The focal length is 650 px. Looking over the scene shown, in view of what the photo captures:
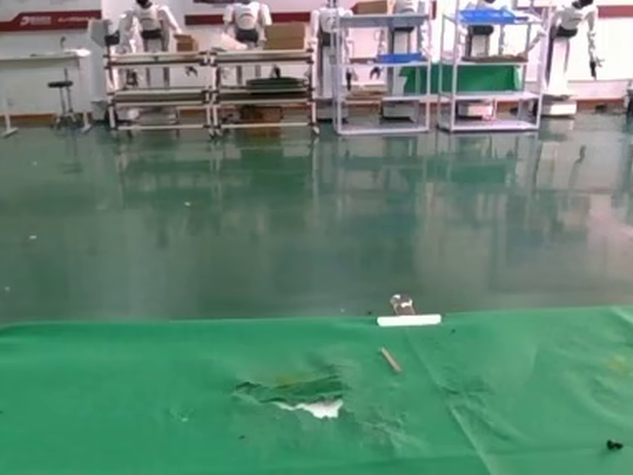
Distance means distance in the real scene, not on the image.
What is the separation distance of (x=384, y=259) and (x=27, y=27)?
13.752 ft

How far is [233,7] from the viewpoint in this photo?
206.74 inches

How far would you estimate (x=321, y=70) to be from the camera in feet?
17.204

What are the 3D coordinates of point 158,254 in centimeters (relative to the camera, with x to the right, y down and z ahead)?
(-69.1, 7.8, 281.2)

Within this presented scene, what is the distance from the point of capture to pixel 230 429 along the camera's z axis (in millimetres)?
562

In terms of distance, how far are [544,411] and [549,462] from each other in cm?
7.6

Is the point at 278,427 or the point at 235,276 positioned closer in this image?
the point at 278,427

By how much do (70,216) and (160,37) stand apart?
241.9 cm

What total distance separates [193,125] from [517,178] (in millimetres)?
2630

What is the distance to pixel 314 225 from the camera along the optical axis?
125.69 inches

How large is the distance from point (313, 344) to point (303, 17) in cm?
535.9

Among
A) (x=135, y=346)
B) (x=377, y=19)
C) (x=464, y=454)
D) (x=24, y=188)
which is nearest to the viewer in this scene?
(x=464, y=454)

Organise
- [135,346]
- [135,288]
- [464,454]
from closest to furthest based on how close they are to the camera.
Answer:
1. [464,454]
2. [135,346]
3. [135,288]

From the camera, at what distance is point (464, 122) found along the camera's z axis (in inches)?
206.87

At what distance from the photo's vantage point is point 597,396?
0.620m

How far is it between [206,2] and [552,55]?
2.906 meters

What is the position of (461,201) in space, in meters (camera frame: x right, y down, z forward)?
(0.767, -0.185, 3.577)

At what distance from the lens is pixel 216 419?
0.579 metres

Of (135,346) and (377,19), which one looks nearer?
(135,346)

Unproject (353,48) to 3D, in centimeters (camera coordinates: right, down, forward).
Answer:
(28.5, -151.7, 542.9)

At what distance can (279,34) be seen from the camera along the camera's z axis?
5.218 metres

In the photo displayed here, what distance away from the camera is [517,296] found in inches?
96.53

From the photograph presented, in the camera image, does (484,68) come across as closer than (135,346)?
No
